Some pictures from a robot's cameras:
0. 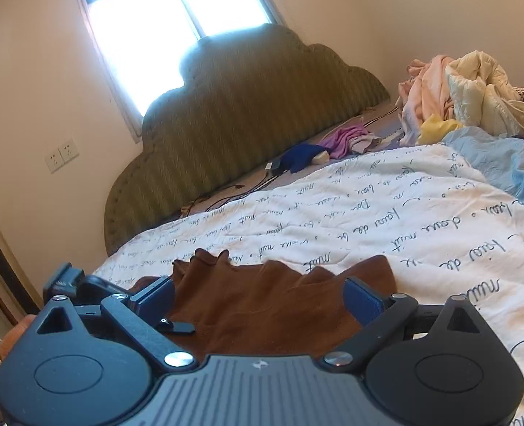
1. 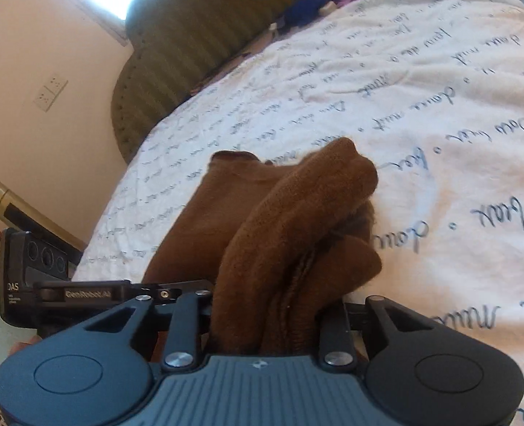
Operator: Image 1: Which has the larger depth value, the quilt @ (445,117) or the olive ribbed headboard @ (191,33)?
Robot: The olive ribbed headboard is the farther one.
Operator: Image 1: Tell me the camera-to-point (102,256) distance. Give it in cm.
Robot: 51.0cm from the camera.
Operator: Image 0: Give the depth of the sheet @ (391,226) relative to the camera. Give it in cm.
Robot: Somewhere near 32.8cm.
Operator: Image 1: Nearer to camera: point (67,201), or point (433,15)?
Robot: Point (433,15) sits closer.
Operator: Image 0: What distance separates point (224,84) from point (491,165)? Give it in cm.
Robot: approx 130.6cm
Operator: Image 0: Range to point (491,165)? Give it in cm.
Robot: It's about 28.9cm away.
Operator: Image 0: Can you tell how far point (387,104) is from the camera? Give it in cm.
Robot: Close to 181.5cm.
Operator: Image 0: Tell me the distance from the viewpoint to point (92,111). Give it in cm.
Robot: About 107.0cm.
